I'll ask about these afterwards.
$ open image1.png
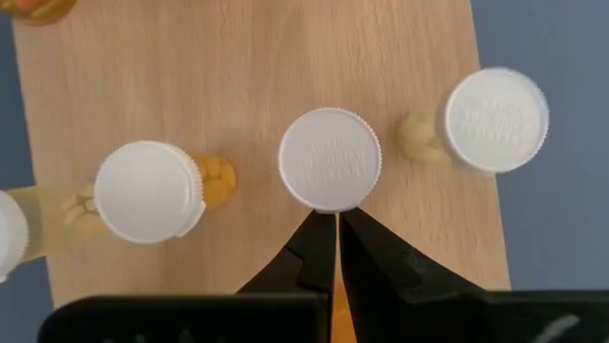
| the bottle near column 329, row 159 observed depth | 0.091 meters |
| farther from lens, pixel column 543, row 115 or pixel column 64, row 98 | Pixel column 64, row 98 |
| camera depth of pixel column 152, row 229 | 0.093 meters |
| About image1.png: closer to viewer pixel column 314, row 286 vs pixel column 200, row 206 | Pixel column 314, row 286 |
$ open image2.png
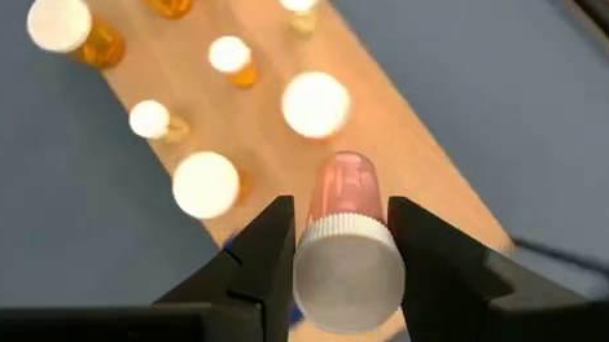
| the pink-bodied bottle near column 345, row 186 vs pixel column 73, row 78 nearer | The pink-bodied bottle near column 345, row 186 |
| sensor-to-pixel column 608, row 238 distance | 0.373 meters |
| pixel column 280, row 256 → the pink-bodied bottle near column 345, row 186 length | 0.039 meters |
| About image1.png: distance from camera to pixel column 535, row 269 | 0.189 meters |
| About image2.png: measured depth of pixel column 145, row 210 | 0.408 meters |
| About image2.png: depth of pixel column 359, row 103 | 0.351 meters |
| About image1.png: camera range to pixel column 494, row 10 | 0.186 meters |
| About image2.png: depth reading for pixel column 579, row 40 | 0.381 meters |
